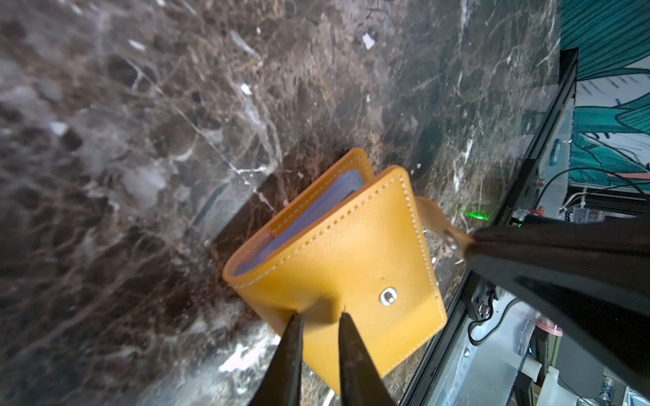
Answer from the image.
teleop check: sideways distance from claw to the marble? Measure in mm. 42 mm to the left
What's the z-distance of the marble from the camera? Measure in mm. 71 mm
wrist view, fingers at the marble, up or down? Up
Is the card holder at 357,252 left or right of the robot hand? Right
Approach-axis distance from fingertips to the card holder at 357,252, please. Measure in mm. 8 mm
Please tell me how far I should go up or down in the gripper frame to center on the card holder at 357,252. Measure in mm. 29 mm up
